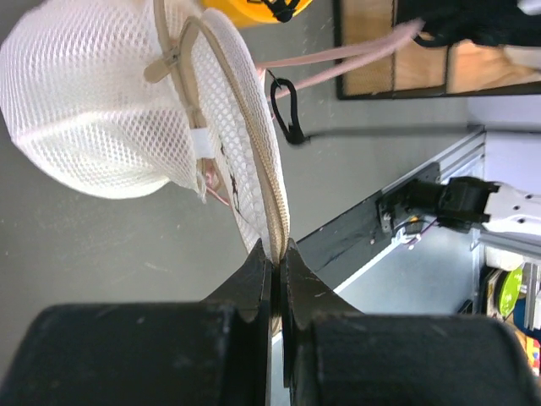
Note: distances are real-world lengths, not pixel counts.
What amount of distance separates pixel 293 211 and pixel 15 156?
1.037 ft

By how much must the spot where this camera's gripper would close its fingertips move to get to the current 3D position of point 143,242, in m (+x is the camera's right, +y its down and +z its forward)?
(-0.140, 0.022, 0.199)

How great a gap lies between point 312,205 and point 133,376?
462mm

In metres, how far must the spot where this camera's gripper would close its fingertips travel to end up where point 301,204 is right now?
0.327

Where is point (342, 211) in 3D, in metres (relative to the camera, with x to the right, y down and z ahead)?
(0.109, 0.013, 0.530)

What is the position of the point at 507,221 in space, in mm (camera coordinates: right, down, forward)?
(335, 25, 470)

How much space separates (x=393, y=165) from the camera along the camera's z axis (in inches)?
23.12

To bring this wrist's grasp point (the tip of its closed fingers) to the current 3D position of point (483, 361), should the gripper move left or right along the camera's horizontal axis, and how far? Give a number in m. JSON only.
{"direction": "right", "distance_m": 0.018}

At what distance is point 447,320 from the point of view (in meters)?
0.033

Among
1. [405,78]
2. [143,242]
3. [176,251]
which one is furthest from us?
[405,78]

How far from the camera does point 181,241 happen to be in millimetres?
374

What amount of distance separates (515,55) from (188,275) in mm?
466

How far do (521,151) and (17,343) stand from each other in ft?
3.107

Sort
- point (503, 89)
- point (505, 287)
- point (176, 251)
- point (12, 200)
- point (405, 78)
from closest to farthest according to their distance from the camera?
point (12, 200), point (176, 251), point (503, 89), point (405, 78), point (505, 287)

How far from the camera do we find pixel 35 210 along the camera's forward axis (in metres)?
0.286

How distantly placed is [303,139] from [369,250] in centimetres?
25.5

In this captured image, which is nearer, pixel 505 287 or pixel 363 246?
pixel 363 246

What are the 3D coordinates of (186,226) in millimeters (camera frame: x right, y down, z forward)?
(-100, 26, 374)

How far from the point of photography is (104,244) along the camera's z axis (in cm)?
32.6

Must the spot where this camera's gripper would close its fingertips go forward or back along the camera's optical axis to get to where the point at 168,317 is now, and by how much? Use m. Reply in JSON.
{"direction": "back", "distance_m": 0.116}

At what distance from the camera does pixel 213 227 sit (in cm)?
39.6

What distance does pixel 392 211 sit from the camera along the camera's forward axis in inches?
23.43

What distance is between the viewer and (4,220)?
0.275 m

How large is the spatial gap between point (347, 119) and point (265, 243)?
1.369 ft

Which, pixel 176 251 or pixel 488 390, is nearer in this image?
pixel 488 390

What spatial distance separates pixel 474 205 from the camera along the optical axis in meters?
0.500
